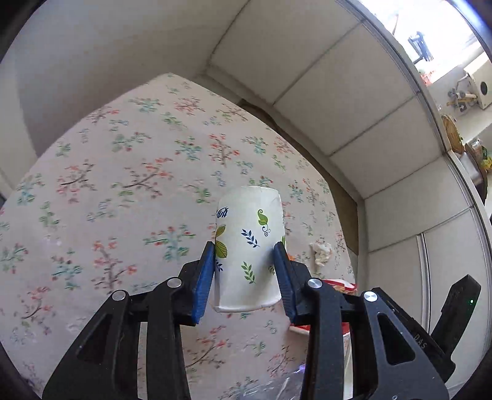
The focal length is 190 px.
For a 90 millimeters opening, is the paper cup @ <248, 218> narrow enough?
Yes

please estimate depth for the paper cup @ <248, 218>
In mm, please.
It's 116 millimeters away.

